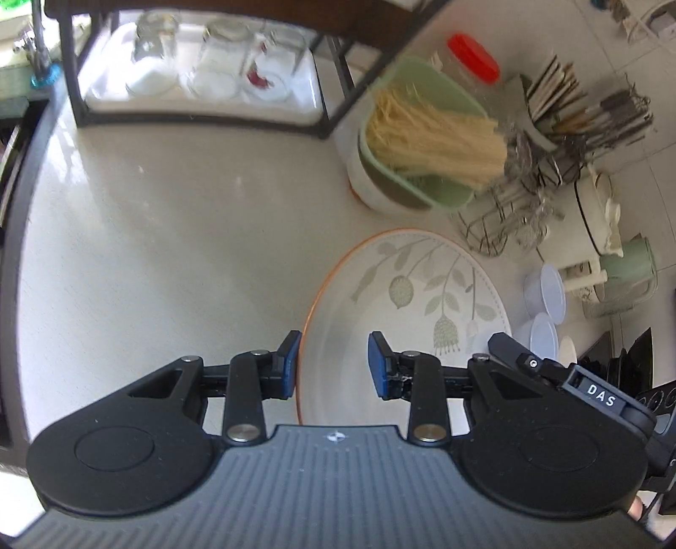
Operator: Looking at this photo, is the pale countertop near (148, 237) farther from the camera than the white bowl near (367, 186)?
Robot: No.
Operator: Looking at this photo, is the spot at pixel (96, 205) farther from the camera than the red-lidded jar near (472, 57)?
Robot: No.
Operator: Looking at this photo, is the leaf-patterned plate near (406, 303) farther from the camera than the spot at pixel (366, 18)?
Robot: No.
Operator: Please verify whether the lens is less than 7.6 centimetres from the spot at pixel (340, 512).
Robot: Yes.
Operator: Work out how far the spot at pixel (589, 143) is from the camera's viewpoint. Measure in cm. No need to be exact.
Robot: 49 centimetres.
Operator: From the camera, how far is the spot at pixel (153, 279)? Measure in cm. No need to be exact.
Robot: 23 centimetres.
